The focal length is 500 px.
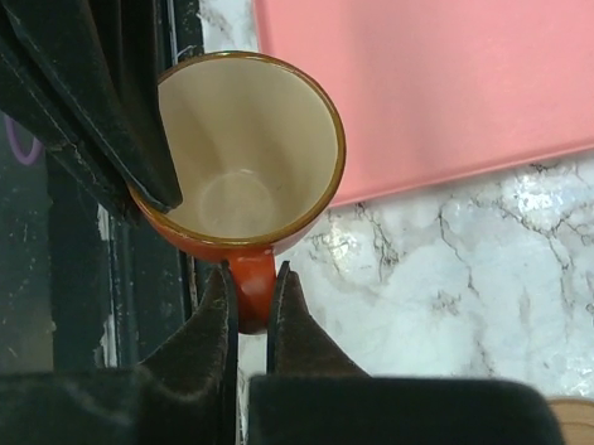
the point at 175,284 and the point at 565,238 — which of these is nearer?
the point at 565,238

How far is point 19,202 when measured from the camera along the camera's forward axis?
41.9 cm

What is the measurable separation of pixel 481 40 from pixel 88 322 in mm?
338

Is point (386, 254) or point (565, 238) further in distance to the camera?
point (386, 254)

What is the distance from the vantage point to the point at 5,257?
16.40 inches

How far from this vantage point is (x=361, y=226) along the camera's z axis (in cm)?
31.4

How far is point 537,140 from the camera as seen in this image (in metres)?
0.281

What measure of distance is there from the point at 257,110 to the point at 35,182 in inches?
12.88

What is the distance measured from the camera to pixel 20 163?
425mm

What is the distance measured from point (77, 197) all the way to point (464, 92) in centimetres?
30.1

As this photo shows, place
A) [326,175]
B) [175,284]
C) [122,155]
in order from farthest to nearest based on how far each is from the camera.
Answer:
[175,284] > [326,175] > [122,155]

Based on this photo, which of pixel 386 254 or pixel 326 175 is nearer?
pixel 326 175

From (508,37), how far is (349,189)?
13.0 centimetres

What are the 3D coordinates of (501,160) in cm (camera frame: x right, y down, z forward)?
(11.7, -3.5, 28.6)

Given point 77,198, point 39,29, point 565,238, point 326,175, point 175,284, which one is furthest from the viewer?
point 77,198

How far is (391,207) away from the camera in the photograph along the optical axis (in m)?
0.309

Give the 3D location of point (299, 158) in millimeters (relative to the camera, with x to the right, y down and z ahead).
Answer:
(1, -22, 166)

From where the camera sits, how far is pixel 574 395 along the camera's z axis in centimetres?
26.3

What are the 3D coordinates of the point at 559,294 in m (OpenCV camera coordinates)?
(0.142, 0.039, 0.271)

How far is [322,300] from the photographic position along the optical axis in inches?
12.48

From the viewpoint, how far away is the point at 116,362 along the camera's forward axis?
36.4 cm

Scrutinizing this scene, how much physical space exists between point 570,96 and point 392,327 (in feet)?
0.542

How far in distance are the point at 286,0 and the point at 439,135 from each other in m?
0.150
